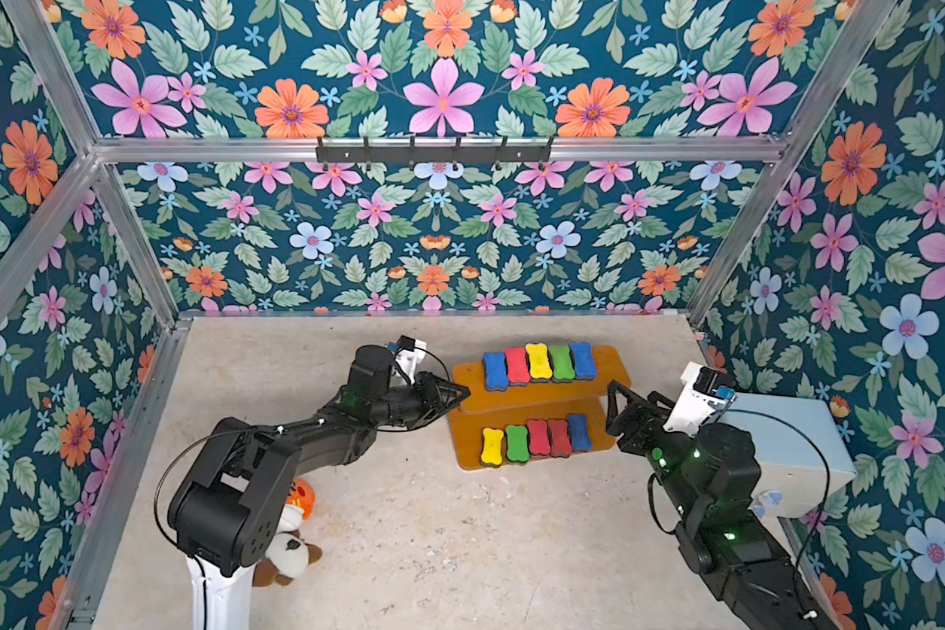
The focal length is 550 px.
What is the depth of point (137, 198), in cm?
104.1
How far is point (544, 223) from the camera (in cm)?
109.7
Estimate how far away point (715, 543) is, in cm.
57.6
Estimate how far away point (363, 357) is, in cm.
78.9
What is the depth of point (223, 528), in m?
0.525
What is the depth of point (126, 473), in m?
1.017
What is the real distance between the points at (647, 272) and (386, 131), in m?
0.638
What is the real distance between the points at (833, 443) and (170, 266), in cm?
124.4
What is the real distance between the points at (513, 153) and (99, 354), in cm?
83.0
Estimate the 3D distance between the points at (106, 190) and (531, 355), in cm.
81.2
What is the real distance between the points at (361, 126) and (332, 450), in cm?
56.9
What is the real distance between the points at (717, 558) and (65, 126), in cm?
110.8
